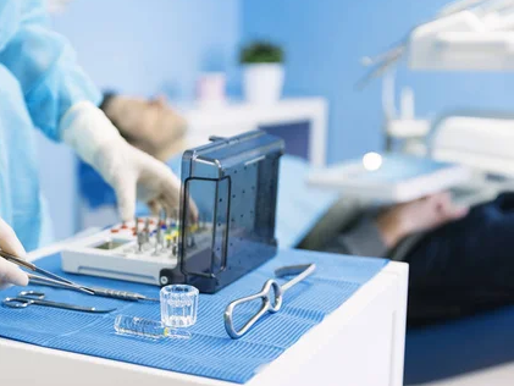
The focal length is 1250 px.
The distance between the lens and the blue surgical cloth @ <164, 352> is 1.2m.
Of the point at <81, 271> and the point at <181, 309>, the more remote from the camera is the point at <81, 271>.
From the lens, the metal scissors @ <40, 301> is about 1.3m away.
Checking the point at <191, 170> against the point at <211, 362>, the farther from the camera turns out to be the point at <191, 170>.
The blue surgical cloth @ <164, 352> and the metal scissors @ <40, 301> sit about 0.2m from each other.
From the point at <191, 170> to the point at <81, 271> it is 0.2m.
